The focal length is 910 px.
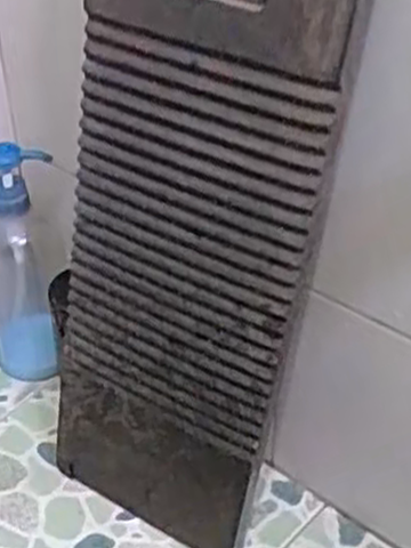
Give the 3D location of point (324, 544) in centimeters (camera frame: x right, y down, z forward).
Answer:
(10.4, 23.6, 78.9)

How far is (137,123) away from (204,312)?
0.144 meters

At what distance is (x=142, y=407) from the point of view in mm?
743

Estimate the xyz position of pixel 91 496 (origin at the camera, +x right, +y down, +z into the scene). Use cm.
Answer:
(-10.5, 20.7, 82.4)

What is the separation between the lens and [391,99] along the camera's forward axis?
0.569 meters

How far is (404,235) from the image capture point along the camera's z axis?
636 mm

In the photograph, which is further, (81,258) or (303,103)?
(81,258)

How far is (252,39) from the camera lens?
0.575 metres

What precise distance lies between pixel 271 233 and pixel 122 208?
0.125m

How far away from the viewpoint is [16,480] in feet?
2.728

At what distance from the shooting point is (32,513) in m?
0.806

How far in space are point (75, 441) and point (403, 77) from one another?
17.04 inches

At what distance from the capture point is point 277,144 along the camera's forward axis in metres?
0.592

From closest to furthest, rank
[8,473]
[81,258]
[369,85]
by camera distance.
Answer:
[369,85]
[81,258]
[8,473]

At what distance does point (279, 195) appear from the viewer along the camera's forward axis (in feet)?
1.984

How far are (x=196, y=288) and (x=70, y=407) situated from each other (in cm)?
19.9

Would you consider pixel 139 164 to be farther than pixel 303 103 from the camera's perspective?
Yes

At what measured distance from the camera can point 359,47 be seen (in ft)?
1.787

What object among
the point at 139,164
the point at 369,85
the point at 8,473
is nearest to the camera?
the point at 369,85

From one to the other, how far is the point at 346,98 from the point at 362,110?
2.0 cm

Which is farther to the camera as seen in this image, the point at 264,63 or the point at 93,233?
the point at 93,233

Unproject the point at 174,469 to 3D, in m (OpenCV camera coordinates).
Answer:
(-0.026, 0.164, 0.751)

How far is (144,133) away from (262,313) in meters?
0.150
